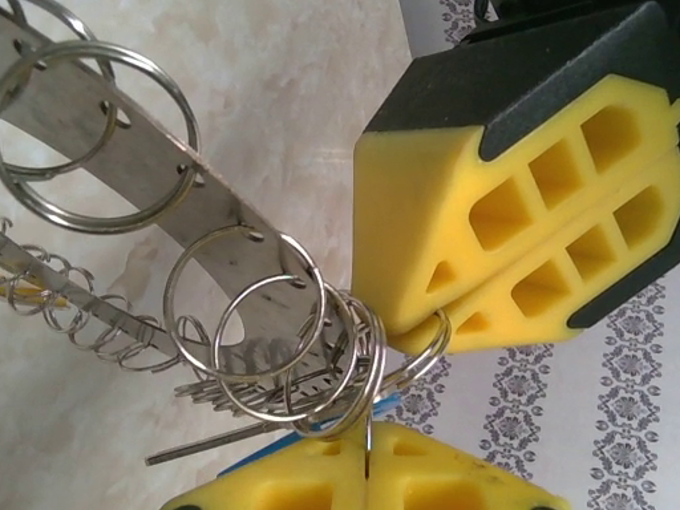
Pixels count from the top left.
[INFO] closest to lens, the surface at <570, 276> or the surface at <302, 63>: The surface at <570, 276>
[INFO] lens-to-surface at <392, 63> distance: 69.0 centimeters
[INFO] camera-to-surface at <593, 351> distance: 69.7 centimeters
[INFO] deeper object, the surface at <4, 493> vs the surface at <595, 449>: The surface at <595, 449>
